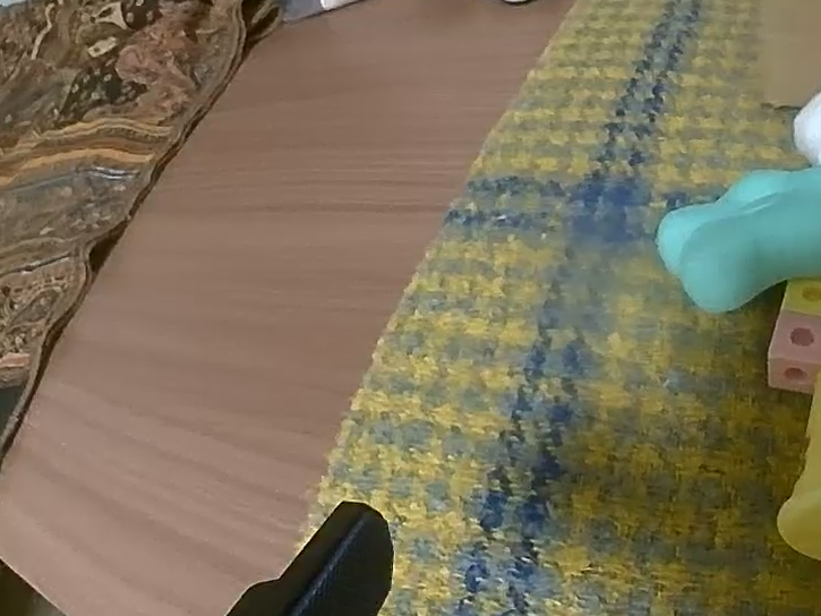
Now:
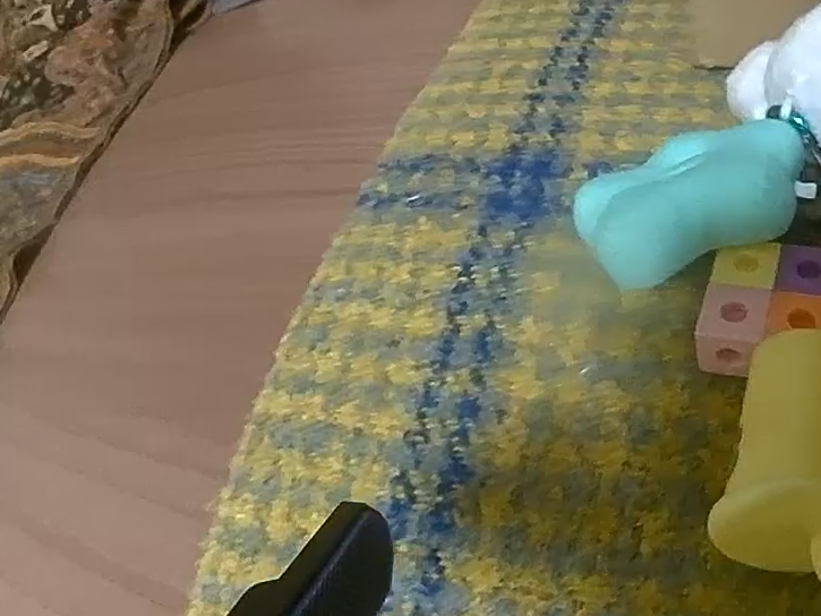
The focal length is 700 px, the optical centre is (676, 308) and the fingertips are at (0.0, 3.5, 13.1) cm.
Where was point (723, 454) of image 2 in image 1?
[789, 462]
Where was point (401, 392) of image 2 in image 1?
[496, 396]
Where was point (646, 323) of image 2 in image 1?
[719, 343]
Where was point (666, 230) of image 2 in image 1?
[743, 261]
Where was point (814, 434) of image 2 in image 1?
out of view
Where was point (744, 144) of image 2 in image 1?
[814, 186]
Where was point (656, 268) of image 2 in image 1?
[733, 295]
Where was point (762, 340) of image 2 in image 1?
out of view
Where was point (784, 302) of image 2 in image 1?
out of view
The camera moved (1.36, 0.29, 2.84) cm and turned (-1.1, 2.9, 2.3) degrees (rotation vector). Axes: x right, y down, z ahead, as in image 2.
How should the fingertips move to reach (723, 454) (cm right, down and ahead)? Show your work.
In image 1: (789, 462)
Lens distortion: too large to triangulate
Depth ≈ 19.4 cm
Right of the camera = (x - centre x) * depth / focal length = (723 - 676) * 19.4 / 700 = 1.3 cm
Down from the camera = (y - centre y) * depth / focal length = (454 - 308) * 19.4 / 700 = 4.0 cm
Offset = (right, down, depth) - fingertips = (1.3, 4.0, 19.4) - (0.0, 3.5, 13.1) = (1.3, 0.5, 6.3) cm
Between the fingers? no
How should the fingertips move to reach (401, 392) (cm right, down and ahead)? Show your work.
In image 1: (496, 396)
Lens distortion: too large to triangulate
Depth ≈ 21.6 cm
Right of the camera ≈ -9.0 cm
Down from the camera ≈ 2.7 cm
Offset = (right, down, depth) - fingertips = (-9.0, 2.7, 21.6) - (0.0, 3.5, 13.1) = (-9.0, -0.8, 8.5) cm
Between the fingers? no
